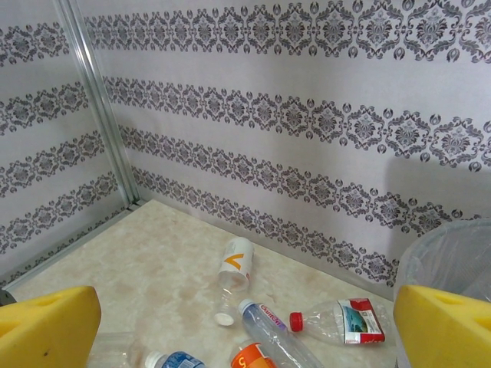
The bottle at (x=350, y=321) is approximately 7 cm in width.
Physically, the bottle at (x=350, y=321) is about 18 cm in length.
